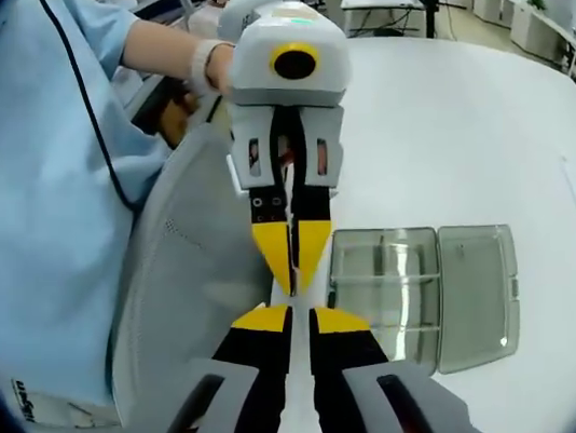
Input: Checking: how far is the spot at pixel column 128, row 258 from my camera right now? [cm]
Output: 19.4
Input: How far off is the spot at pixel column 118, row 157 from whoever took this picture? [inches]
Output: 7.3
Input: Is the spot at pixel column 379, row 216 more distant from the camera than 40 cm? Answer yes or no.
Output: no
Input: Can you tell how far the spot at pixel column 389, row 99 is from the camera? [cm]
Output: 36.1
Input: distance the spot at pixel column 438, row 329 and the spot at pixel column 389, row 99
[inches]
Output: 15.4
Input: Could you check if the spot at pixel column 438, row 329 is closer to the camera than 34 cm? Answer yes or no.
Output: yes
